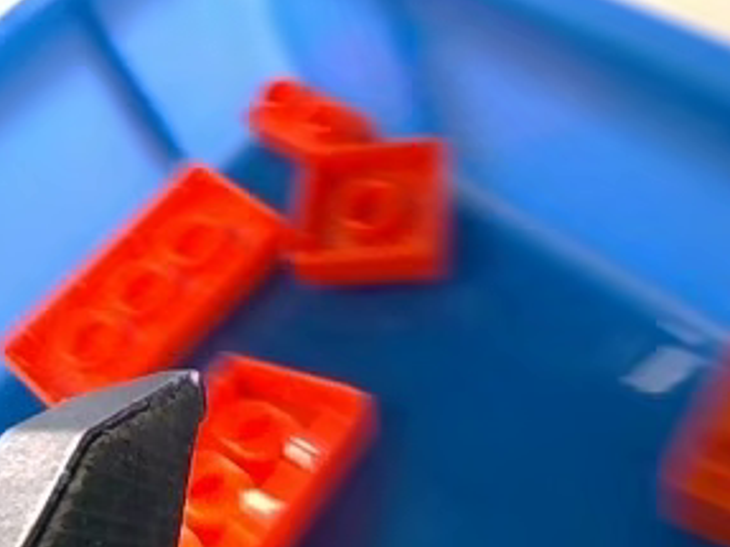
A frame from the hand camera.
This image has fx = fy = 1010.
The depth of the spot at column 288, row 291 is 22.4 cm.
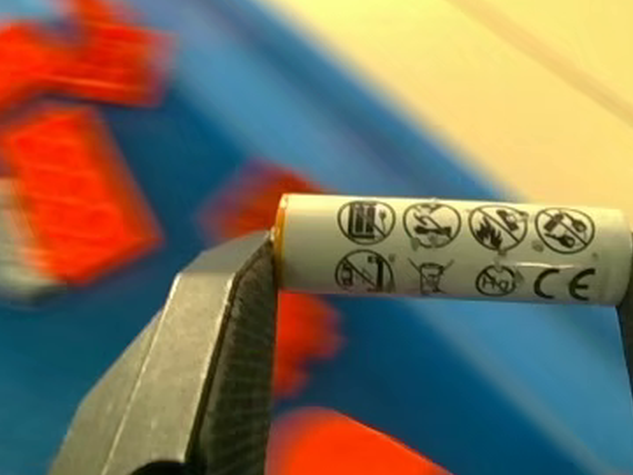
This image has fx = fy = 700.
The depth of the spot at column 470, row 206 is 9.5 cm.
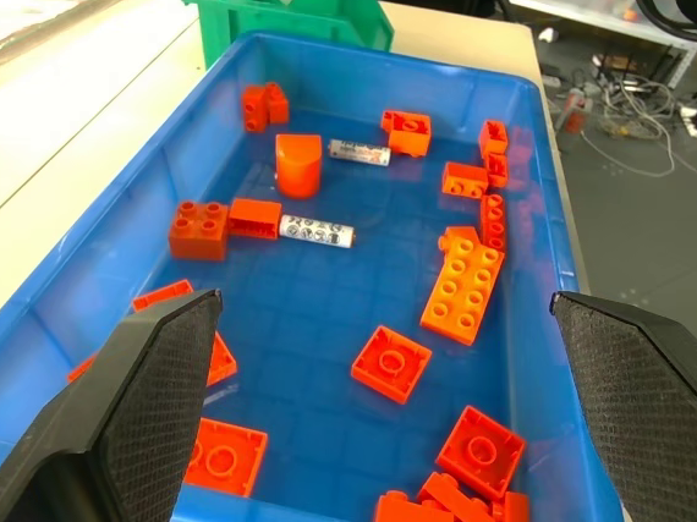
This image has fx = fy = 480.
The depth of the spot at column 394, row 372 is 23.1 cm.
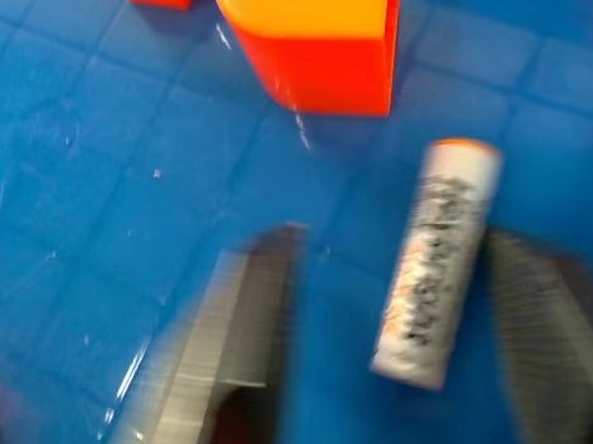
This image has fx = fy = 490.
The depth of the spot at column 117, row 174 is 14.0 cm.
